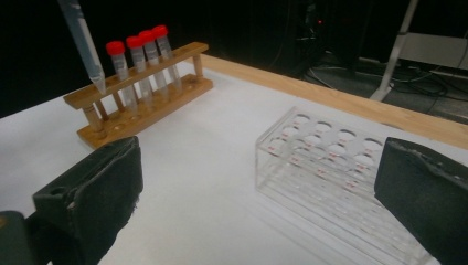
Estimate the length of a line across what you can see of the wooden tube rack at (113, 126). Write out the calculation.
Actual size: about 8.8 cm
Edge pixels: (133, 68), (155, 121)
Size in pixels = sqrt((155 - 133)^2 + (121 - 68)^2) = 57 px
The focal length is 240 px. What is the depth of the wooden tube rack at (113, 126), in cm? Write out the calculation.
Distance = focal length * actual size / size in pixels = 240 * 8.8 / 57 = 37.1 cm
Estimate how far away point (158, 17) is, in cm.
131.1
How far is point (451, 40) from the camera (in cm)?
122.4
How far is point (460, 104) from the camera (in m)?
1.405
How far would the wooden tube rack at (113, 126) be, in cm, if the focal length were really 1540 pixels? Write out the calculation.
Distance = focal length * actual size / size in pixels = 1540 * 8.8 / 57 = 237.8 cm
